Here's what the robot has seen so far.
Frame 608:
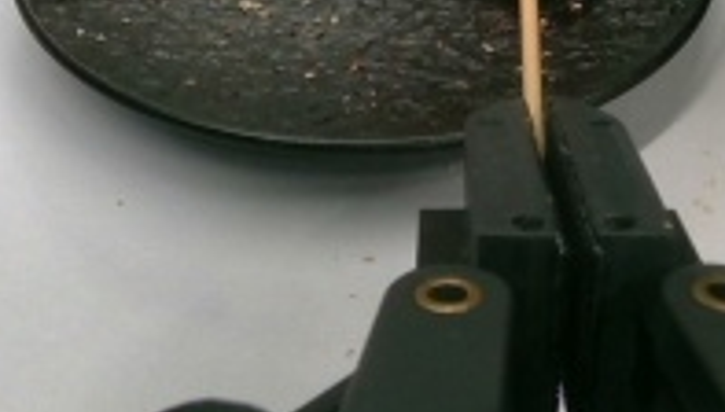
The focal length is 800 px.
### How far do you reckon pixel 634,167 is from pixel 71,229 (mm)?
About 146 millimetres

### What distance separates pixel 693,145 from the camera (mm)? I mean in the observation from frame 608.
About 205 millimetres

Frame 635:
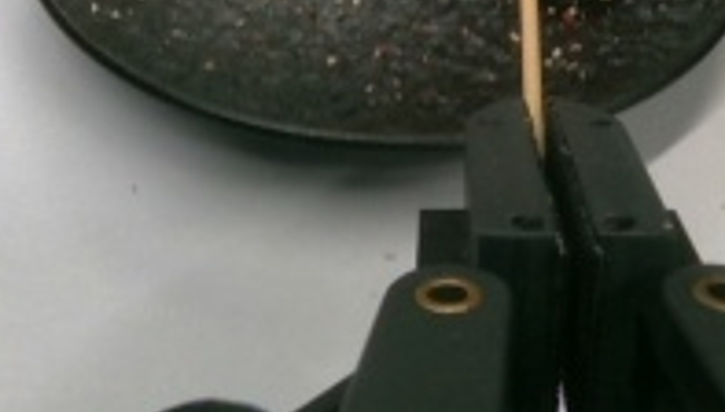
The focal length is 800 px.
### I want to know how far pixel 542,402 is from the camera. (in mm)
About 81 millimetres

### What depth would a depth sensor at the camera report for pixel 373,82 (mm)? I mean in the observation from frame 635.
About 192 millimetres

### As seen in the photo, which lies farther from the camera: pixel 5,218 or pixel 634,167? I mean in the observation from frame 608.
Pixel 5,218

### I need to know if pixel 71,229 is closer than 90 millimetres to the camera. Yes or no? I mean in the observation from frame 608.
No

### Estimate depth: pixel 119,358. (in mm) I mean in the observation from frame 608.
About 173 millimetres

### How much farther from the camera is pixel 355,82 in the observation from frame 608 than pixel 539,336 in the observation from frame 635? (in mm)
125 millimetres

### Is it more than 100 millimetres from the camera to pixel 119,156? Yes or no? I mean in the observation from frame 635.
Yes

